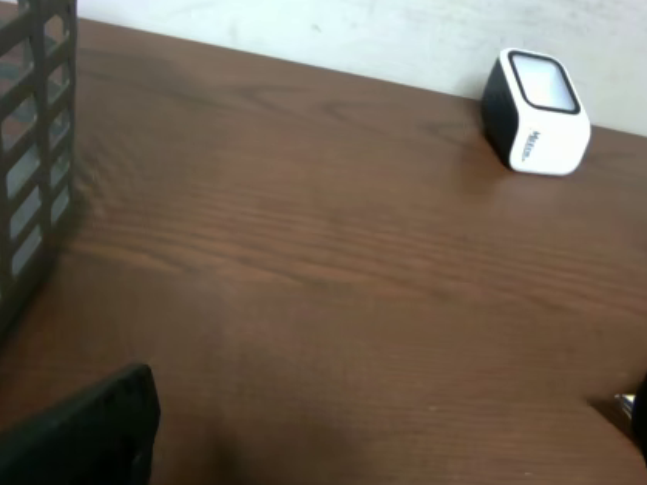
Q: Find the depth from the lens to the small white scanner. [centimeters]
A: 48.3 cm.
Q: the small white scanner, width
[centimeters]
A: 11.7 cm.
